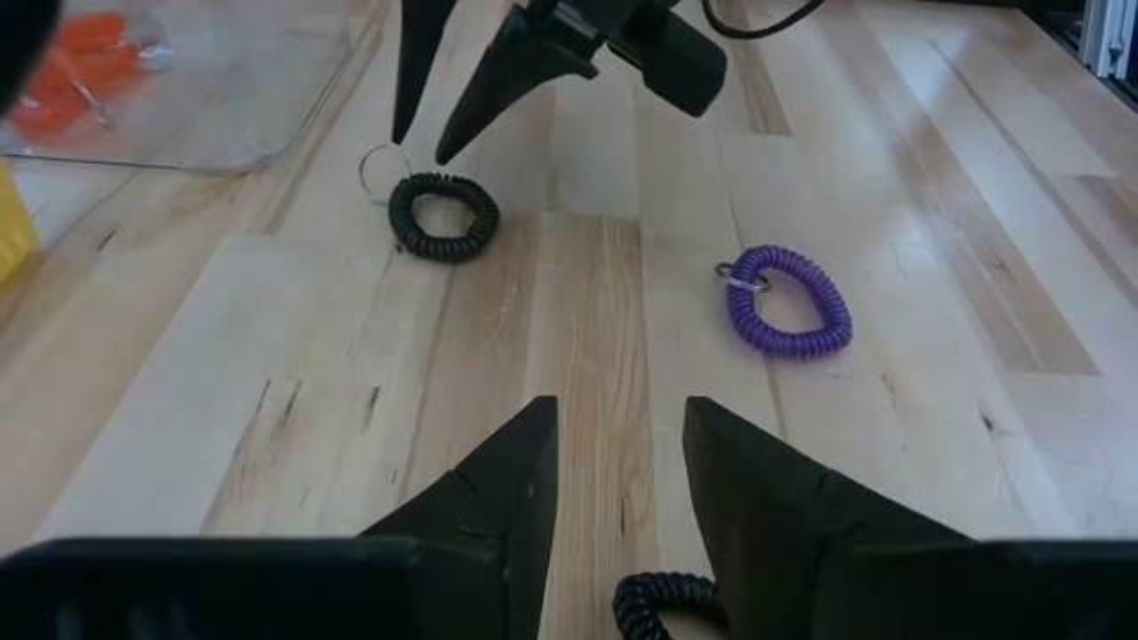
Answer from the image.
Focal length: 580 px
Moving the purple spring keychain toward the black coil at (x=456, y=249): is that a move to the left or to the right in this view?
left
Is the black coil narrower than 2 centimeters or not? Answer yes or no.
no
